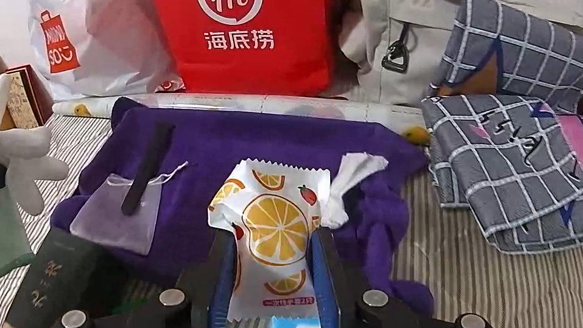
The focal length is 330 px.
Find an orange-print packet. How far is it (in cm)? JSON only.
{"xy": [265, 203], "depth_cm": 11.3}
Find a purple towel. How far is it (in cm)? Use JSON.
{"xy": [212, 140], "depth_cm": 39.4}
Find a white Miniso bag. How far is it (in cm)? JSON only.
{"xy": [95, 44], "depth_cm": 38.8}
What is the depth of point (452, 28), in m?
0.31
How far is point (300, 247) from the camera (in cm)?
10.8
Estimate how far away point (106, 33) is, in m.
0.39
